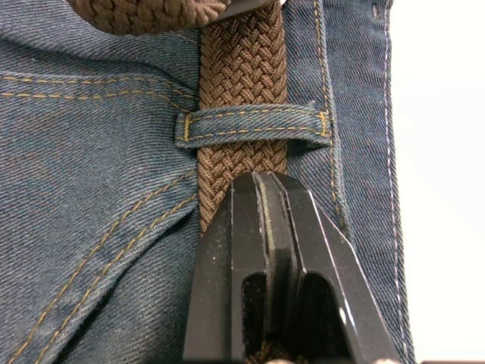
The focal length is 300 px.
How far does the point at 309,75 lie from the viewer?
0.361 ft

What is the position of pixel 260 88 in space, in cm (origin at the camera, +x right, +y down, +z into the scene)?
(0.7, -3.1, 10.3)

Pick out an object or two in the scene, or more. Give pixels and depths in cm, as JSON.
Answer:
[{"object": "braided belt", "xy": [242, 68], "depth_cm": 10.6}]

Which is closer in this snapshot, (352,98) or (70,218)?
(70,218)

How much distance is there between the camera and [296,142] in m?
0.102

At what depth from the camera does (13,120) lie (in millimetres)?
90

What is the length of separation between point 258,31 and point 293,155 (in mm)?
47

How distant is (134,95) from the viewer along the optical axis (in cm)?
10.0

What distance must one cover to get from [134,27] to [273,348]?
0.084 meters

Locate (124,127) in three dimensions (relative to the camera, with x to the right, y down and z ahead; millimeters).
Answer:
(-38, -17, 97)

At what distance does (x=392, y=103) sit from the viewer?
5.05 inches

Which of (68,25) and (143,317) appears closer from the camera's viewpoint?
(143,317)

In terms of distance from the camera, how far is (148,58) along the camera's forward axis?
0.104 meters

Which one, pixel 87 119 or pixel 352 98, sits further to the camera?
pixel 352 98

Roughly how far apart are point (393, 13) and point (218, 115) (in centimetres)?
11.3

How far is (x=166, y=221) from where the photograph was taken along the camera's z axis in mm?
87

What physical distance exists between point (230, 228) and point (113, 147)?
0.054m

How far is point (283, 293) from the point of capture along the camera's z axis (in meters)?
0.061
